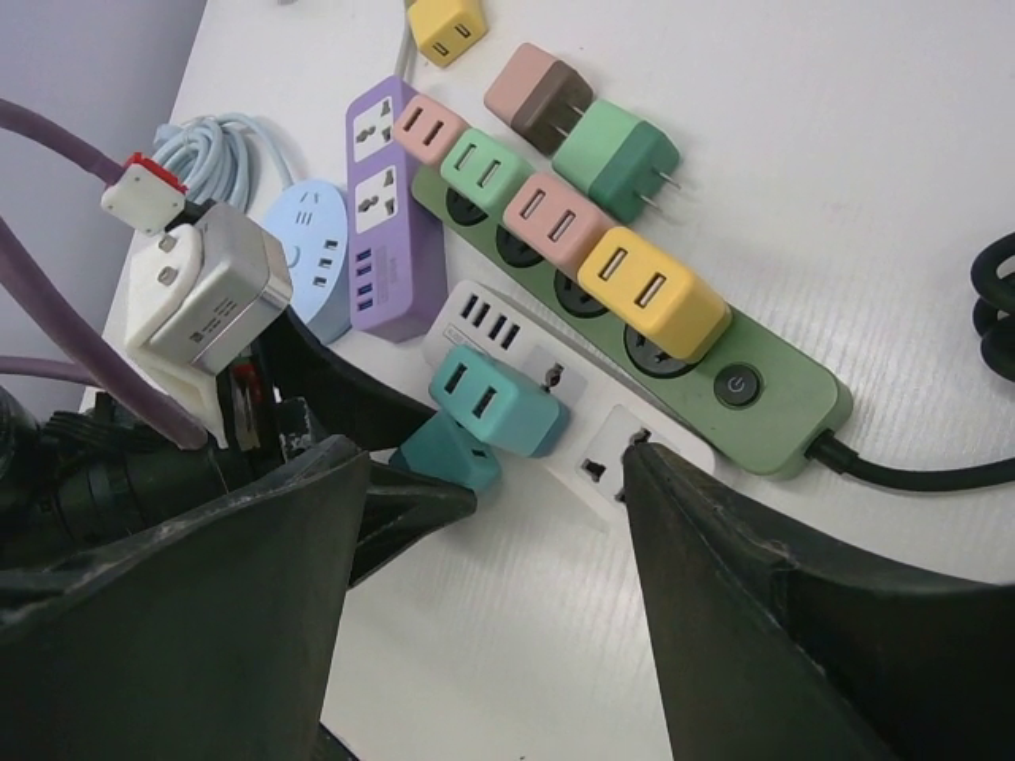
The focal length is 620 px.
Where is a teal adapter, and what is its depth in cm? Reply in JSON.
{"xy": [501, 405], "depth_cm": 23.0}
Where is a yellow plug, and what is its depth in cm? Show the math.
Pixel: (628, 276)
Opposite edges: (595, 249), (716, 339)
Size in the image = sqrt((716 - 595)^2 + (339 - 249)^2) = 151 px
Physical size: about 5.4 cm
Distance = focal length * physical size / size in the image = 620 * 5.4 / 151 = 22.2 cm
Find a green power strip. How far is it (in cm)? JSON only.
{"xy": [766, 435], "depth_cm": 21.9}
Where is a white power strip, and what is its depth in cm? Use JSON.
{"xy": [611, 419], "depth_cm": 25.3}
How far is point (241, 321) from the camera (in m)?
0.20
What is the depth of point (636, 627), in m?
0.26
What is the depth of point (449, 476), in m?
0.30
